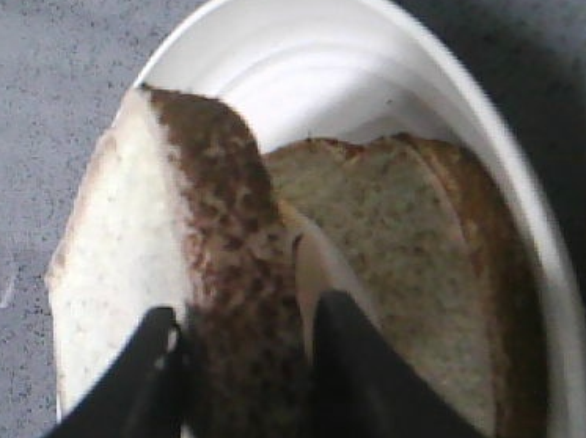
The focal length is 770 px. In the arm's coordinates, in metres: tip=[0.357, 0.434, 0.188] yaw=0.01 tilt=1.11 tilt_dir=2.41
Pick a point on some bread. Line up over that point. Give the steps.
Bread: at (410, 208)
Going straight down, the gripper lands at: (481, 359)
Gap right in the picture ≈ -0.012 m
Gap up in the picture ≈ 0.029 m
Picture right, in the arm's axes = (cos(yaw), sin(yaw)) = (cos(0.01), sin(0.01)) = (1.000, 0.010)
Picture up, in the arm's axes = (-sin(yaw), cos(yaw)) = (-0.010, 1.000)
Move = gap right × picture right + gap up × picture up = -0.012 × (1.000, 0.010) + 0.029 × (-0.010, 1.000) = (-0.012, 0.029) m
Goal = tip + move = (0.357, 0.434) + (-0.012, 0.029) = (0.345, 0.463) m
Length of the move = √((-0.012)² + 0.029²) = 0.031 m
Lined up before moving (within 0.02 m)? 0.031 ≥ 0.02, so no
